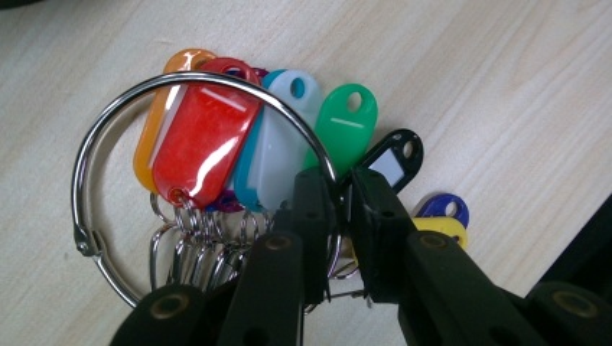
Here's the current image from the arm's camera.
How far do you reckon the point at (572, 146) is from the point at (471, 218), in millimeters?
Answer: approx 54 millimeters
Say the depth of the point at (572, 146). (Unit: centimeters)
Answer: It's roughly 13.1 centimeters from the lens.
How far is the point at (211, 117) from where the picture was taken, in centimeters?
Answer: The depth is 9.2 centimeters.
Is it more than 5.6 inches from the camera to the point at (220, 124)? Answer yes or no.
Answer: no
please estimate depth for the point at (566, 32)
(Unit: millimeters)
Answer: Depth: 123 millimeters.
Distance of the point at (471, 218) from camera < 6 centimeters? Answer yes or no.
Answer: no
